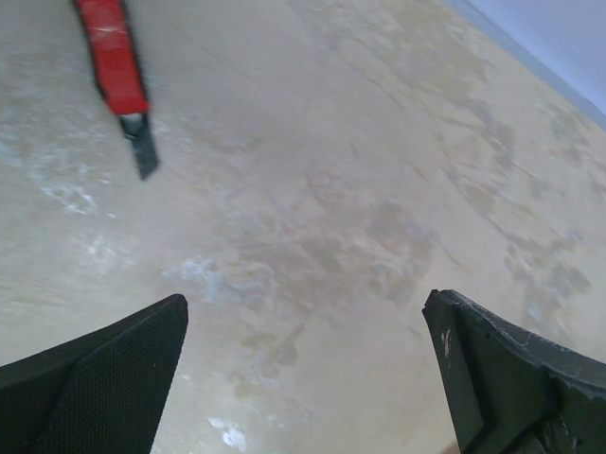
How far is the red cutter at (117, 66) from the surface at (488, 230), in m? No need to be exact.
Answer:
roughly 0.35 m
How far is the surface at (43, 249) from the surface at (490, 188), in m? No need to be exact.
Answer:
roughly 0.39 m
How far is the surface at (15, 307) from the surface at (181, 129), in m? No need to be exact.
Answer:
roughly 0.17 m
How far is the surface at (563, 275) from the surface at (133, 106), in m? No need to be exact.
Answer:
roughly 0.45 m
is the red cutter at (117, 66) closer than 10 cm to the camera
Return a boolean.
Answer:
false
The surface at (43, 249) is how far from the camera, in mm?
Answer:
It's roughly 291 mm from the lens.
